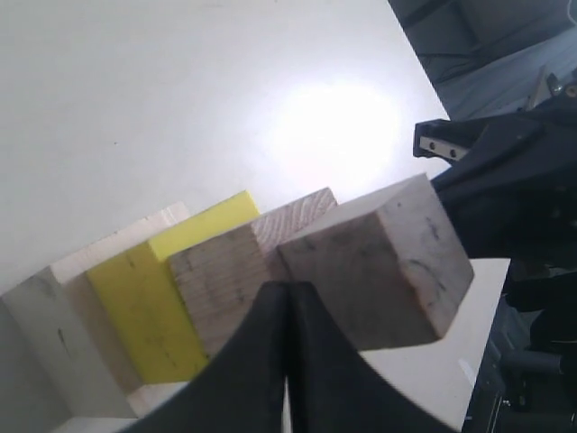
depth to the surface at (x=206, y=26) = 18 in
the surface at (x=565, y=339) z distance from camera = 53 in
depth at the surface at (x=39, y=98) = 12 in
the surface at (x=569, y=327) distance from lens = 53 in
